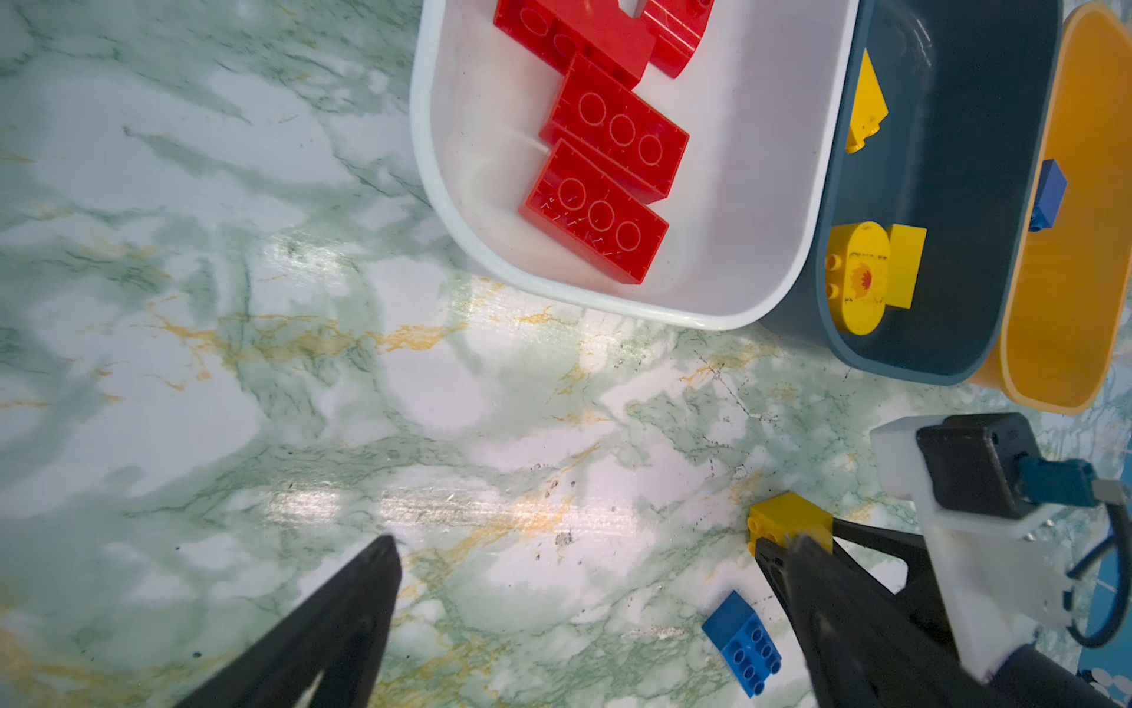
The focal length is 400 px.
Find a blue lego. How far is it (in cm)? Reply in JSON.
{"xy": [733, 628], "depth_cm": 24.9}
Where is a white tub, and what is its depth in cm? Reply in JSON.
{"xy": [752, 97], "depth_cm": 21.4}
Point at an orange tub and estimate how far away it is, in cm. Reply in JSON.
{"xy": [1047, 364], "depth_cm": 32.4}
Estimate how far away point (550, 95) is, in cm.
18.9
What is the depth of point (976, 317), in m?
0.25
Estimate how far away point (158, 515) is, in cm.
15.2
